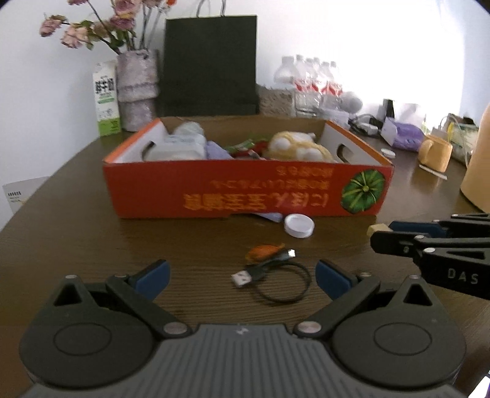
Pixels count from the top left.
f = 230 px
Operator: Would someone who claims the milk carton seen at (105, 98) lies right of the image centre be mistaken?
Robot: Yes.
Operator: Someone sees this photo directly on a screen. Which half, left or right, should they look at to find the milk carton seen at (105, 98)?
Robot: Left.
